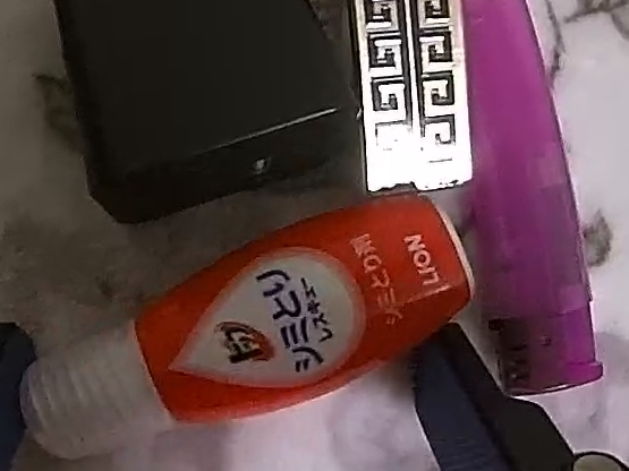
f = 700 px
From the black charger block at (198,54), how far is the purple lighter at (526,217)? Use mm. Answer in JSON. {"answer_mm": 64}
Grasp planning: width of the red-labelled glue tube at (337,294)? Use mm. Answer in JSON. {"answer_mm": 24}
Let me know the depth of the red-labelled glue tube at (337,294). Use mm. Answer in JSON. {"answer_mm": 99}
